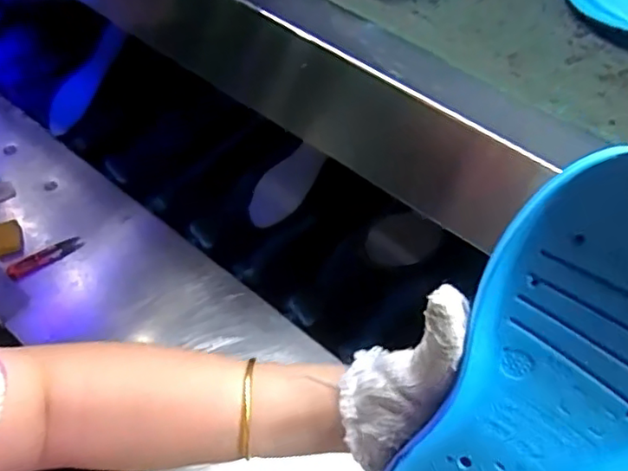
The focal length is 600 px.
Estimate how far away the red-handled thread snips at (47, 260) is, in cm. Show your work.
Opposite edges: (6, 274), (82, 241)
True span ~ 11.1 cm
Span in the image = sqrt((82 - 6)**2 + (274 - 241)**2) = 83 px
Distance = focal length * true span / span in the image = 600 * 11.1 / 83 = 80.2 cm
